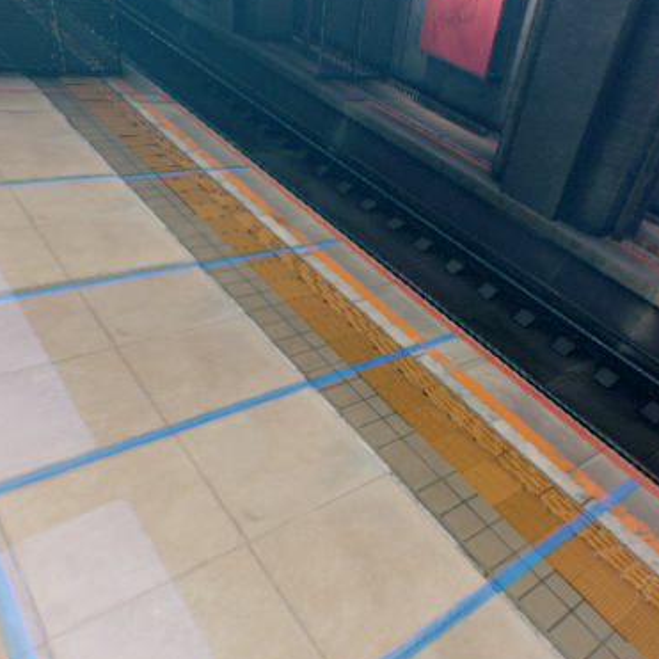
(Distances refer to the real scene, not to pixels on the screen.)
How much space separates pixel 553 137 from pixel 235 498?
9395 millimetres

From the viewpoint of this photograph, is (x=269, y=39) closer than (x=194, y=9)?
Yes

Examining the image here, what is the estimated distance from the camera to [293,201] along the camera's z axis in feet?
35.0

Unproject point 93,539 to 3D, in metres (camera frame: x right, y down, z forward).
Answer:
(-1.86, 1.71, 4.76)

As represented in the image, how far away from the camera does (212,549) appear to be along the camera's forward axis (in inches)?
186

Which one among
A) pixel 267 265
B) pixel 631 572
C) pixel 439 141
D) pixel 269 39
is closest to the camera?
pixel 631 572

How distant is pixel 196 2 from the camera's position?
78.8ft

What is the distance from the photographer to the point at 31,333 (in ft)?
22.5

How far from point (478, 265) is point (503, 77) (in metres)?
6.21

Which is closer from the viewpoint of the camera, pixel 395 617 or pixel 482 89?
pixel 395 617

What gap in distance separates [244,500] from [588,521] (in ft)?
11.1

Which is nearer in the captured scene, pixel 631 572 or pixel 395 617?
pixel 395 617

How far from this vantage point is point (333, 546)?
481 cm

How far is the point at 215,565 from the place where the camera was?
4.61 meters

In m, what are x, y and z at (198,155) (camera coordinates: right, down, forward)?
(-2.34, -3.18, 11.76)

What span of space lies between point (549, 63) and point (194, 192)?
6880 mm

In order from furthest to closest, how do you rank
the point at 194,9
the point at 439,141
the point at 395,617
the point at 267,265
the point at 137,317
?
1. the point at 194,9
2. the point at 439,141
3. the point at 267,265
4. the point at 137,317
5. the point at 395,617

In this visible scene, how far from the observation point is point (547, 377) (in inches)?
361

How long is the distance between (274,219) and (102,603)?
6.87m

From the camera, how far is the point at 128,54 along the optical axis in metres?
21.5

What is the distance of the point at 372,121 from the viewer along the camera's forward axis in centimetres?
1551

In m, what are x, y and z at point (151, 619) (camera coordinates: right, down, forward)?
(-1.29, 2.15, 4.22)

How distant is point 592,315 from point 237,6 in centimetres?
1593
